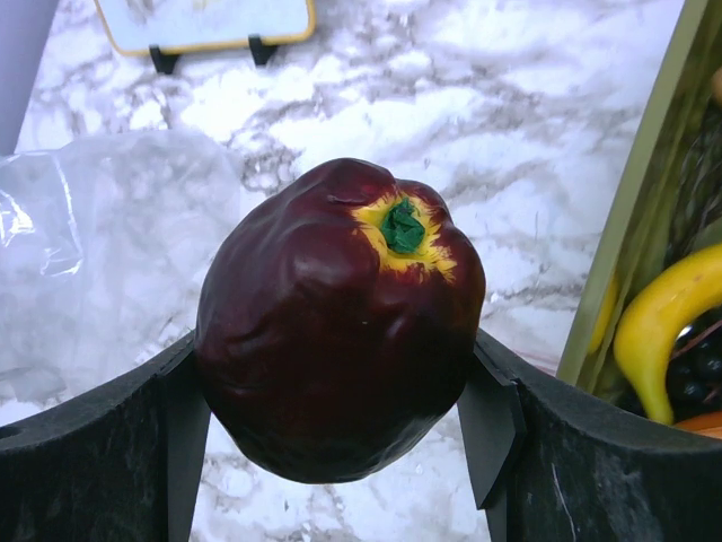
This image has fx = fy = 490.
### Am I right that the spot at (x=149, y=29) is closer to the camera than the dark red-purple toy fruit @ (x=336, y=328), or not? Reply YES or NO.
NO

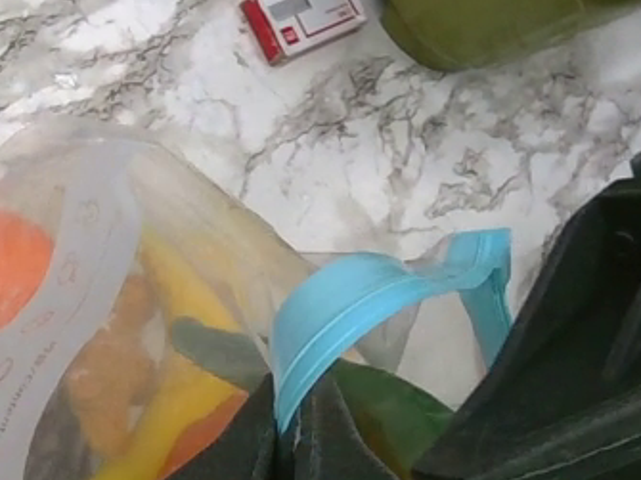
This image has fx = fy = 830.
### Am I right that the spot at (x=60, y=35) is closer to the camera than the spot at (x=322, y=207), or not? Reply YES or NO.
YES

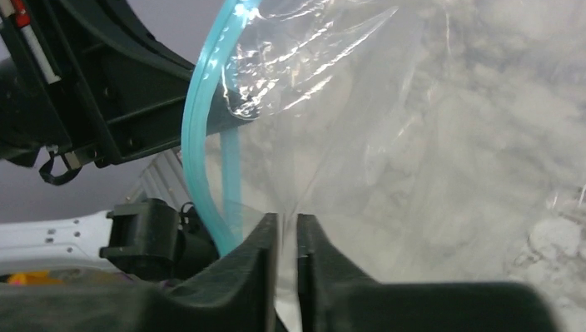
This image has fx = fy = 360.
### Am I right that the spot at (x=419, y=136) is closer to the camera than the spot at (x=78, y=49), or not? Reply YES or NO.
NO

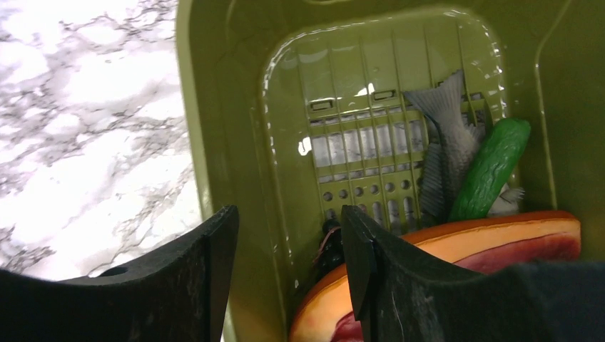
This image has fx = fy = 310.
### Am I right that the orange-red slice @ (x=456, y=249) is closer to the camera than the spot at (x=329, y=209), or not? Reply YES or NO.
YES

